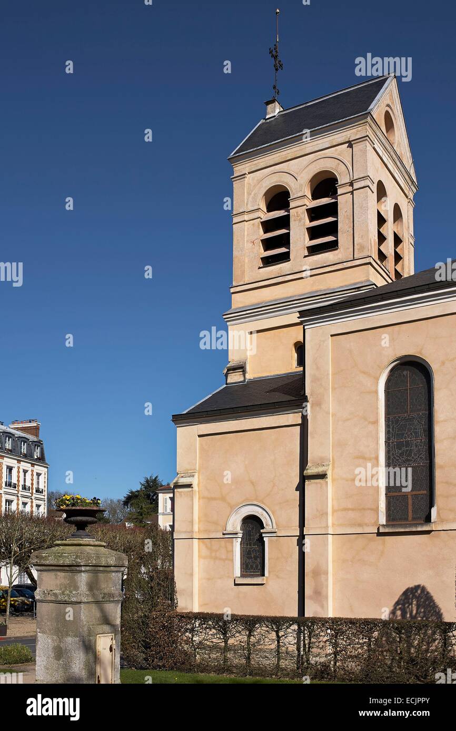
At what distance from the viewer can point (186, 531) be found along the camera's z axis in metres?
22.4

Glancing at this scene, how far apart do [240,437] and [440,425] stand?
257 inches

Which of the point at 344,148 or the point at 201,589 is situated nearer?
the point at 201,589

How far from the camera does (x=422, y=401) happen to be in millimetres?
18266

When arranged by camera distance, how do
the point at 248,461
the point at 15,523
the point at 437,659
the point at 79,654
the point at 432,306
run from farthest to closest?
the point at 15,523, the point at 248,461, the point at 432,306, the point at 437,659, the point at 79,654

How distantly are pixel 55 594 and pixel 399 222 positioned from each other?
23452 mm

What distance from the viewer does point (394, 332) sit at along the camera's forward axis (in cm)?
1895

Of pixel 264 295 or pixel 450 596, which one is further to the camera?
pixel 264 295

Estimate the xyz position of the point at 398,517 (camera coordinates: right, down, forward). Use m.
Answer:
(4.22, 3.75, 18.12)

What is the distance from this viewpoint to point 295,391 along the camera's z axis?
22.0 meters

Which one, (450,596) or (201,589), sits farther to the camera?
(201,589)

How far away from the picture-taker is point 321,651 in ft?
54.9

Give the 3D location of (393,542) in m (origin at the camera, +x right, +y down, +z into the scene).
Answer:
(4.02, 4.30, 17.83)

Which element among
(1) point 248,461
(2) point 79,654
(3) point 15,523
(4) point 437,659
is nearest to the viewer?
(2) point 79,654

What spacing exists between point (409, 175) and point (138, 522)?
4947cm

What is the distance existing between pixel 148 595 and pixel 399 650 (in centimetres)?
743

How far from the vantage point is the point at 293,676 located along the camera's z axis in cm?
1675

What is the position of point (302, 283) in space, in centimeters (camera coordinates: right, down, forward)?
(266, -294, 2625)

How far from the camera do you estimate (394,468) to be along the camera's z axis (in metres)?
18.5

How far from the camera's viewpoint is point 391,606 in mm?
17547

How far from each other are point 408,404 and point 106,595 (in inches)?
435

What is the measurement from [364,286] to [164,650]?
43.3 ft

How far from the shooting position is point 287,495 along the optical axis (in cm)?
2044
